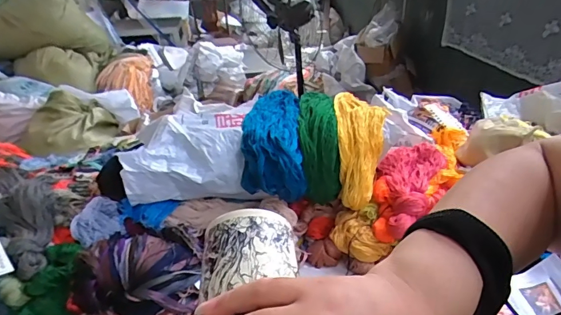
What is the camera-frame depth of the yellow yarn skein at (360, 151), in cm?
116.5
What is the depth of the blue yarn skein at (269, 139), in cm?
112.2
